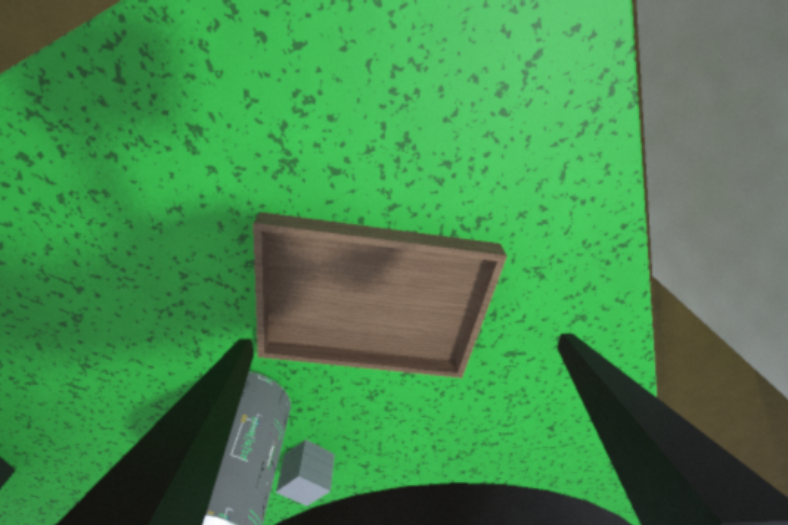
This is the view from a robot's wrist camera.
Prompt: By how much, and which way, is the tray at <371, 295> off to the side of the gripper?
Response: 1.4 centimeters left.

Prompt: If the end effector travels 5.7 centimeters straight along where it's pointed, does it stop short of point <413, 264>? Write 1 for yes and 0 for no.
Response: 1

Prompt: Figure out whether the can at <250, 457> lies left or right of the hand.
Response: Left.

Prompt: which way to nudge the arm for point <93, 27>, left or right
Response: Left.

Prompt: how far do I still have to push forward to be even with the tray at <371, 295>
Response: 11.3 centimeters.

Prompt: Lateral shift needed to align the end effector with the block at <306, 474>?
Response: 7.1 centimeters left.

